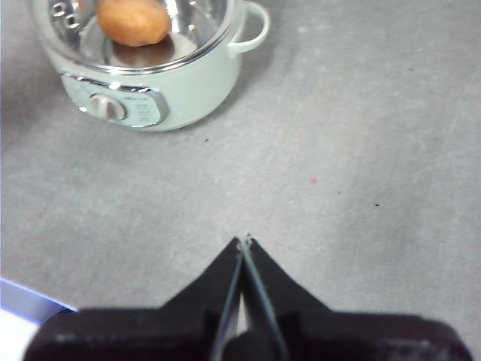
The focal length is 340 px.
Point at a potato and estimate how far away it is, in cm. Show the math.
Pixel: (134, 22)
Edges: (98, 23), (170, 23)
Apparent size = 170 - 98 = 72 px
Physical size ≈ 8.5 cm
Distance = focal length · physical size / apparent size = 340 · 8.5 / 72 = 40.1 cm
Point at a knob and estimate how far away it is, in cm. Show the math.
Pixel: (109, 108)
Edges: (104, 118), (111, 97)
Apparent size = √((111 - 104)² + (118 - 97)²) = 22 px
Physical size ≈ 2.6 cm
Distance = focal length · physical size / apparent size = 340 · 2.6 / 22 = 40.2 cm
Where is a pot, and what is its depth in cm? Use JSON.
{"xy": [164, 86], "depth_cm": 37.2}
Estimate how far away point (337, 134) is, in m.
0.497
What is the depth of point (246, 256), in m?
0.111
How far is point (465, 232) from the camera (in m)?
0.454
